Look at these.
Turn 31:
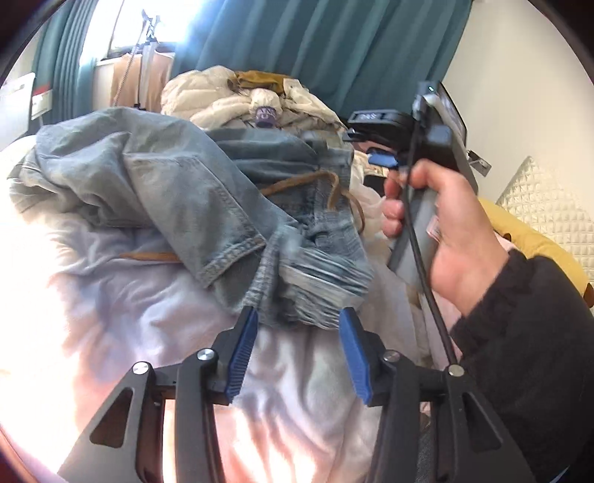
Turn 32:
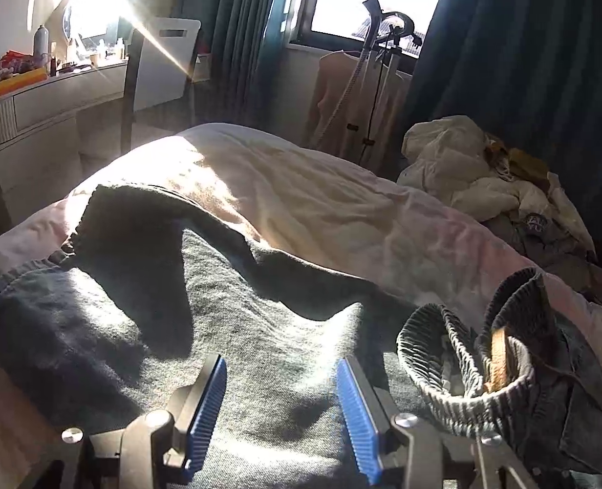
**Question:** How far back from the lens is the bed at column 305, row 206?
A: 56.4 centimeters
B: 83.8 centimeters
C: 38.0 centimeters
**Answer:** C: 38.0 centimeters

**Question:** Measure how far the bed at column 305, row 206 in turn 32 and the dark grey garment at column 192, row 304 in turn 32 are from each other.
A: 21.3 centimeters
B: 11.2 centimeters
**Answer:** A: 21.3 centimeters

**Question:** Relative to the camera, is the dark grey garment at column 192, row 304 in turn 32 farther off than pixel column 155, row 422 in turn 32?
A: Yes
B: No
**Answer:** A: Yes

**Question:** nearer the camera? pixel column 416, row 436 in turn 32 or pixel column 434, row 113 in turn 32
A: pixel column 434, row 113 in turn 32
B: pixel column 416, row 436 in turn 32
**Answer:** B: pixel column 416, row 436 in turn 32

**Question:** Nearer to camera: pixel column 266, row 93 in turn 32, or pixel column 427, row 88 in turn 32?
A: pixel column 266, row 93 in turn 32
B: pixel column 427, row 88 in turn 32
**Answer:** B: pixel column 427, row 88 in turn 32

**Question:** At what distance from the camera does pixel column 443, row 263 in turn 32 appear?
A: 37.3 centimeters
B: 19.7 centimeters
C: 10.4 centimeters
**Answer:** A: 37.3 centimeters

